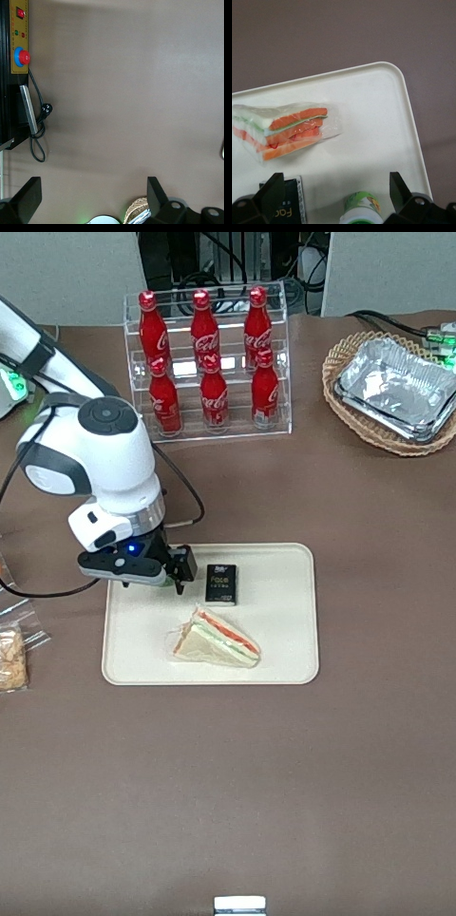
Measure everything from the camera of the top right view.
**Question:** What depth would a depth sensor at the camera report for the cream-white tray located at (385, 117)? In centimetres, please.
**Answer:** 27.0

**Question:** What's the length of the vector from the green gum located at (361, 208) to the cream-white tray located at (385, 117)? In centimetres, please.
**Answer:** 13.0

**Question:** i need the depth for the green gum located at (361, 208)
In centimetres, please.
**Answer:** 19.5

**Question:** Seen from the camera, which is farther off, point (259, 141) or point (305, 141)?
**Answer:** point (305, 141)

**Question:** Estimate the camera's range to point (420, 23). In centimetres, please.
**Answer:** 28.6

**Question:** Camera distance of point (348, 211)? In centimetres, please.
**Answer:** 20.0

